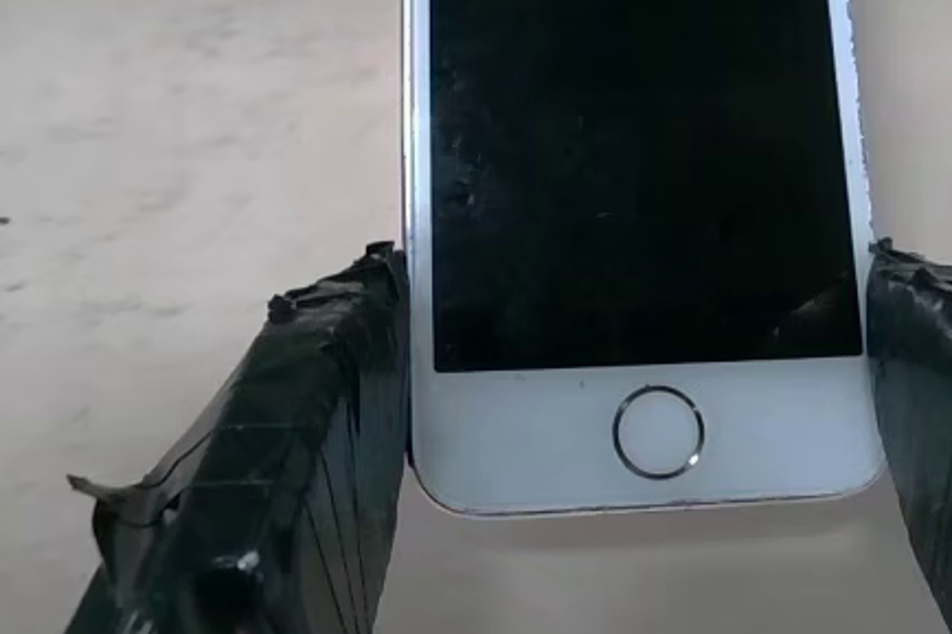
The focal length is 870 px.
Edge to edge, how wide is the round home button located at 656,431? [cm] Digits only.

1.0

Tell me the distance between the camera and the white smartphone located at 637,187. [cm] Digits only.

10.2

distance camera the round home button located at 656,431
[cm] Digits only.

9.7

